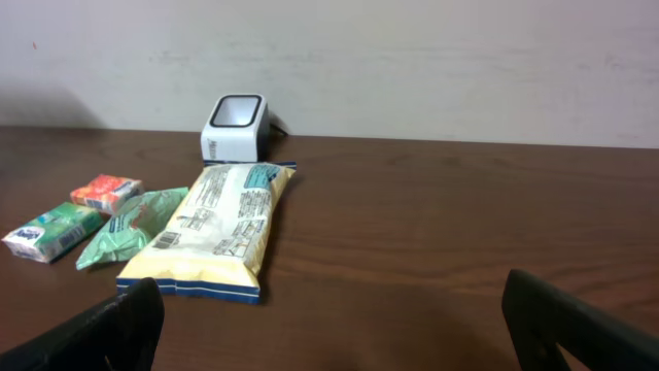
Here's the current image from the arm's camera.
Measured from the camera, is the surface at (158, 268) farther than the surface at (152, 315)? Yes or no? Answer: Yes.
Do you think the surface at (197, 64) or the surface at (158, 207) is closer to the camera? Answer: surface at (158, 207)
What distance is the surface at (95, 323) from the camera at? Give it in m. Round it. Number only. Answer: 0.07
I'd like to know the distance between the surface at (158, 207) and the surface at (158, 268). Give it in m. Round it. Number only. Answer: 0.10
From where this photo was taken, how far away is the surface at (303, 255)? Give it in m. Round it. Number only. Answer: 0.35
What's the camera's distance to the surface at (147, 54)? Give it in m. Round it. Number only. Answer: 0.60
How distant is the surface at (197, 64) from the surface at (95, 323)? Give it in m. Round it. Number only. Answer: 0.60
